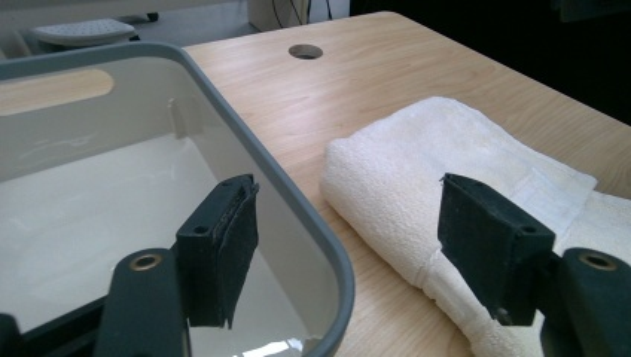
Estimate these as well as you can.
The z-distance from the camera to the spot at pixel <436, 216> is 19.6 centimeters.
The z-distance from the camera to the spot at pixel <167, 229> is 23.3 centimeters.
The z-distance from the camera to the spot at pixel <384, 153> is 22.7 centimeters.
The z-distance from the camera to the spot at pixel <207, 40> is 174.5 centimeters.
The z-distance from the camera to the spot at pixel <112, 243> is 22.3 centimeters.
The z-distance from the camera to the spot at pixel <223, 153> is 22.9 centimeters.
